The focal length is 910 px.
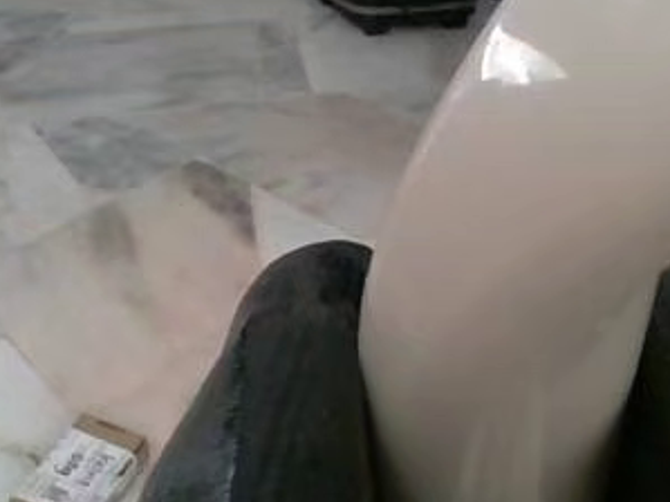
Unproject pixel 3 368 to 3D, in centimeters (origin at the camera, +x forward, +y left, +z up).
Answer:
(107.3, 39.3, -14.0)

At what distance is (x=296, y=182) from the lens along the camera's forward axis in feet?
4.55

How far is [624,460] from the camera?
0.232 feet

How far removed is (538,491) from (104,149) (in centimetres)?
143.1

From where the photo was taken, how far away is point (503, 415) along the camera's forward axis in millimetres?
65

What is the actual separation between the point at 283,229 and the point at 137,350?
0.30 metres

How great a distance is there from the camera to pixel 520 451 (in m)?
0.07

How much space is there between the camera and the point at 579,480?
7.1 cm

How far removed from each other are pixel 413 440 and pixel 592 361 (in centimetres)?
1.5

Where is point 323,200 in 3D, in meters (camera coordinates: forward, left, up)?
(1.356, 0.017, 0.075)

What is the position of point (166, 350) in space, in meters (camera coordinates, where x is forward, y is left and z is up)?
(1.106, 0.206, -0.122)

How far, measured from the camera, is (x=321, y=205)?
134.6 cm

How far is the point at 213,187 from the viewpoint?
1.37 metres

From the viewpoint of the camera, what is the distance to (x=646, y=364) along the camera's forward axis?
0.07 meters

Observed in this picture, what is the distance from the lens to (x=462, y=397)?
6.4 cm
